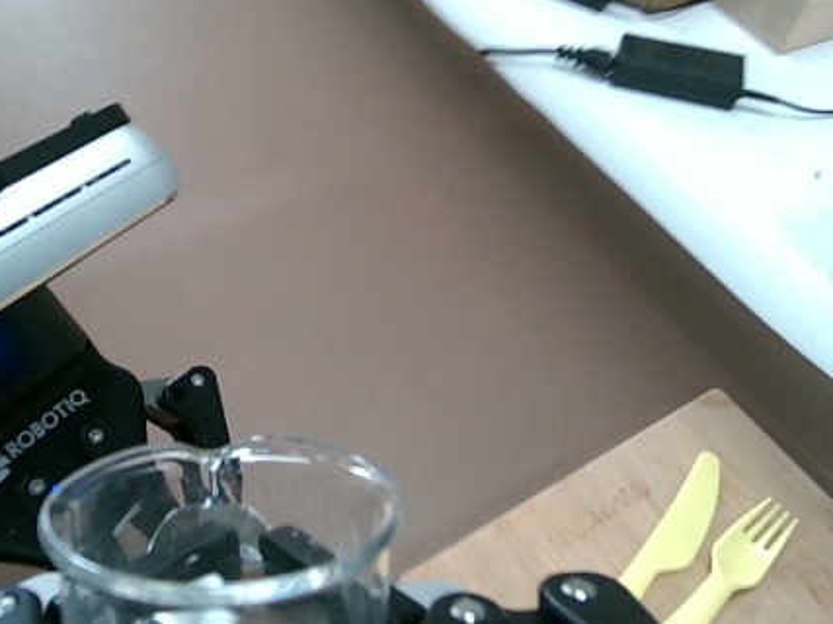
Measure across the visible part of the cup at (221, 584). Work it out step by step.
Physical span ≈ 4.8 cm
Endpoints: (63, 584), (389, 584)
Span in the image = 389 − 63 = 326 px
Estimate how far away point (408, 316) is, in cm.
51.7
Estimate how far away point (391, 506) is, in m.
0.14
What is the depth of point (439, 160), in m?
0.61
